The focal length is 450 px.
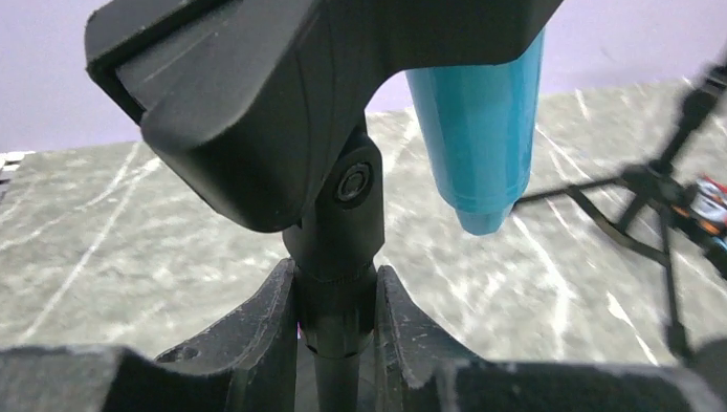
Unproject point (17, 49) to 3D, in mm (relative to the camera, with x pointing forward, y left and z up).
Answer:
(408, 314, 141)

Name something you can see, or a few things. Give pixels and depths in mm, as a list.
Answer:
- clip [263,81]: 58 mm

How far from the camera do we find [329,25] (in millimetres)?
67

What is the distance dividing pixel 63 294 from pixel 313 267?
1.084 feet

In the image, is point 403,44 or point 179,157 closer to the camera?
point 179,157

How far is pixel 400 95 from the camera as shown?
51.6 centimetres

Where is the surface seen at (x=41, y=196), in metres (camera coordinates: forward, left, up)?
(0.422, 0.304, 0.009)

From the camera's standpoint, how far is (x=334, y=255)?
108 millimetres

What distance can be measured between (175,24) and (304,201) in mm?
34

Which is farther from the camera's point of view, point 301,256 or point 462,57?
point 301,256

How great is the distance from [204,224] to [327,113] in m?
0.355

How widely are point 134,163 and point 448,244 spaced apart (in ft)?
1.054

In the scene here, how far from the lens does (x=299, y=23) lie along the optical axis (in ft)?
0.203

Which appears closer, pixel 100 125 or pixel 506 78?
pixel 506 78

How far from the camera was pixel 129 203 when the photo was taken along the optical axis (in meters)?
0.416

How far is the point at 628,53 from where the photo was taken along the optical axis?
0.539 m

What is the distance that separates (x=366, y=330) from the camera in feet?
0.443

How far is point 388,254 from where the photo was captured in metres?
0.379
